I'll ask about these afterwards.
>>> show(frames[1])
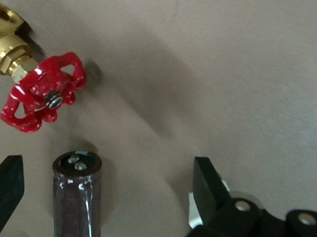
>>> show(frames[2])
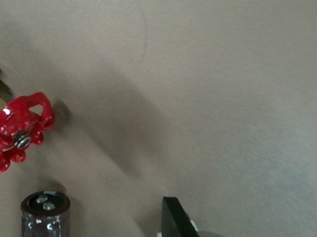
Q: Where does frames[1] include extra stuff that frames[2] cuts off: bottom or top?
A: bottom
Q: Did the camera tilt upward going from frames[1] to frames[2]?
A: yes
